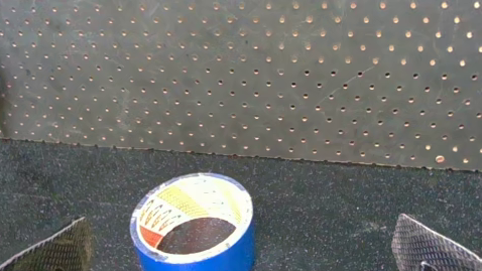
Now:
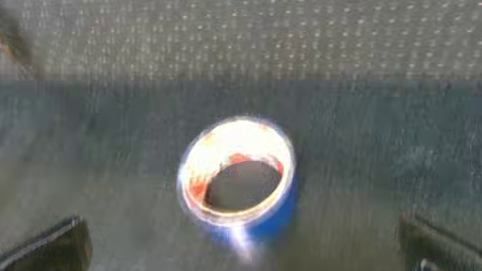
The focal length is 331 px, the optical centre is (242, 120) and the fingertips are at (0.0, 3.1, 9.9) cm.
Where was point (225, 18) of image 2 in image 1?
[201, 96]
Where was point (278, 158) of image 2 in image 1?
[237, 209]
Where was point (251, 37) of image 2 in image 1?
[222, 117]
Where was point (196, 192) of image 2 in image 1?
[148, 237]
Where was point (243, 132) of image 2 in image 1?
[205, 183]
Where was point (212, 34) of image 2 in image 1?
[186, 110]
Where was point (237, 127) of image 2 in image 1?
[200, 177]
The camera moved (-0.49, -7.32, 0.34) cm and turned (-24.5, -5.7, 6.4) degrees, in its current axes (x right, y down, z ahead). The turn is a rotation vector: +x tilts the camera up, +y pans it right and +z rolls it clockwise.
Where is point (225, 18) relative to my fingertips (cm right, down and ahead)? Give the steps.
In image 1: (201, 96)
Lens distortion: small
Without the rotation = (201, 96) rotated by (24.5, 5.7, -6.4) degrees = (220, -56)
Shift in y = -56 - 18 = -74 px
Pixels from centre = -56 - 120 = -176 px
Depth = (focal length · move down - pixels from centre · move ahead) / shift = (331 · (-7.32) - (-176) · 0.34) / (-74) = (-2422.92 - (-59.84)) / (-74) = -2363.08 / (-74) = 31.9 cm
Right of the camera = (x - centre x) · depth / focal length = (225 - 242) · 31.9 / 331 = -1.6 cm
Down from the camera = (y - centre y) · depth / focal length = (18 - 120) · 31.9 / 331 = -9.8 cm
From the fingertips = (right, down, depth) - fingertips = (-1.6, -9.8, 31.9) - (0.0, 3.1, 9.9) = (-1.6, -12.9, 22.0) cm
If I closed now, would that point be between the fingertips? no
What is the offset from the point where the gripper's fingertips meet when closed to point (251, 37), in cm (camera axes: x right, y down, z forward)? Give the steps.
In image 1: (222, 117)
Lens distortion: small
Without the rotation = (222, 117) rotated by (24.5, 5.7, -6.4) degrees = (246, -34)
Shift in y = -34 - 37 = -71 px
Pixels from centre = -34 - 120 = -154 px
Depth = (focal length · move down - pixels from centre · move ahead) / shift = (331 · (-7.32) - (-154) · 0.34) / (-71) = (-2422.92 - (-52.36)) / (-71) = -2370.56 / (-71) = 33.4 cm
Right of the camera = (x - centre x) · depth / focal length = (251 - 242) · 33.4 / 331 = 0.9 cm
Down from the camera = (y - centre y) · depth / focal length = (37 - 120) · 33.4 / 331 = -8.4 cm
From the fingertips = (right, down, depth) - fingertips = (0.9, -8.4, 33.4) - (0.0, 3.1, 9.9) = (0.9, -11.5, 23.5) cm
If I closed now, would that point be between the fingertips? no
